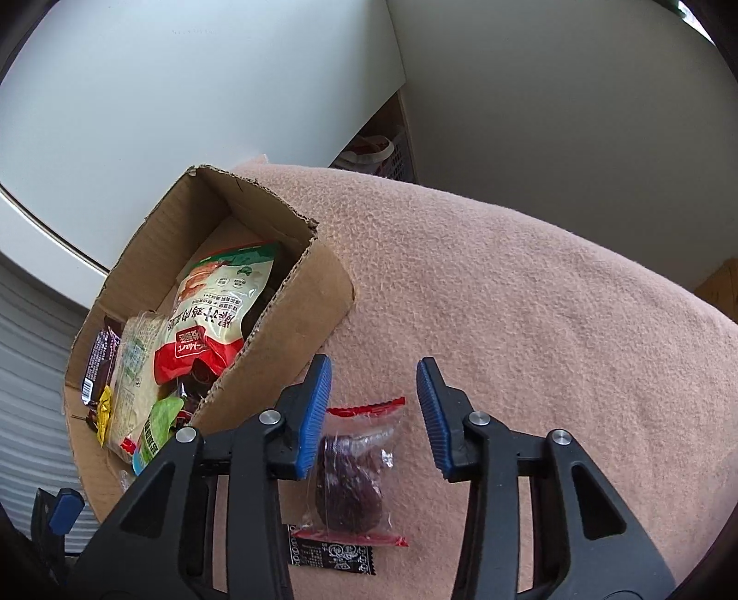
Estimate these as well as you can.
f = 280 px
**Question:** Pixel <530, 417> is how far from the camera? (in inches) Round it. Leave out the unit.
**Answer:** 5

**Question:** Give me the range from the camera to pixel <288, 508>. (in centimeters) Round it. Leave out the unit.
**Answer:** 12

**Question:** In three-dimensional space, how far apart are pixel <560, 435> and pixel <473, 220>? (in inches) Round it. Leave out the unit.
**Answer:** 6

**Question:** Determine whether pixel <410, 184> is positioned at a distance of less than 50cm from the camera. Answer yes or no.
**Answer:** yes

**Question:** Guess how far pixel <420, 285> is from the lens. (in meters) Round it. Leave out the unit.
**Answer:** 0.16

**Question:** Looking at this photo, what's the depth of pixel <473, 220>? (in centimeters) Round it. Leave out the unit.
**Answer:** 17

